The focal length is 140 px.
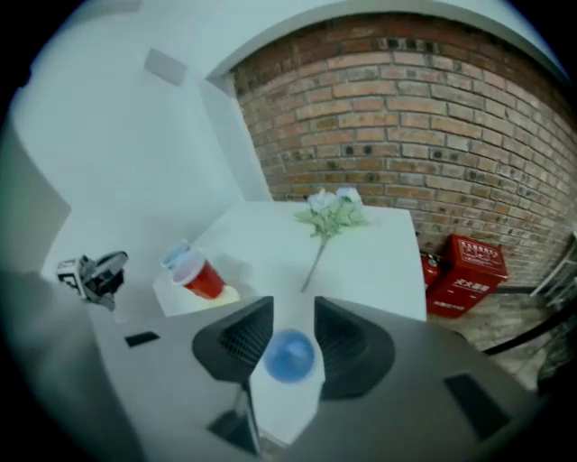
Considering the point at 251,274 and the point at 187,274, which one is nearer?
the point at 187,274

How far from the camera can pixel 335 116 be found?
0.44m

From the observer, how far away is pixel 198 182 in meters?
0.62

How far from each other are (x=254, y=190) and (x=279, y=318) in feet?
2.35

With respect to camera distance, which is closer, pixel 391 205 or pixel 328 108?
pixel 328 108

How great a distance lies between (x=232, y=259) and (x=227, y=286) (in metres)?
0.18

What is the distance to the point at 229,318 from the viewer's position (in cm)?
6.4

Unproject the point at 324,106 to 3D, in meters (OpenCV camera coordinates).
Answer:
(0.116, -0.501, 0.430)

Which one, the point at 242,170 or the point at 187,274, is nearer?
the point at 187,274

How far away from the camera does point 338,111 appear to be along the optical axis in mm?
424

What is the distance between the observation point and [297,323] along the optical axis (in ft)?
0.74

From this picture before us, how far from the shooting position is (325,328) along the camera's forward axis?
0.307 ft

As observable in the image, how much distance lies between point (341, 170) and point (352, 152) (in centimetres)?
9.6

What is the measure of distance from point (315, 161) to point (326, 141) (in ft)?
0.38

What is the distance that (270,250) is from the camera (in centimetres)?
39.0

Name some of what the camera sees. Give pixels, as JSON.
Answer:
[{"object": "small blue cup", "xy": [291, 355]}]

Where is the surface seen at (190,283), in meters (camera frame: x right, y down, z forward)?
(-0.163, 0.084, 0.173)

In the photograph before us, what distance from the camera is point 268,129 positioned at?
1.944 feet
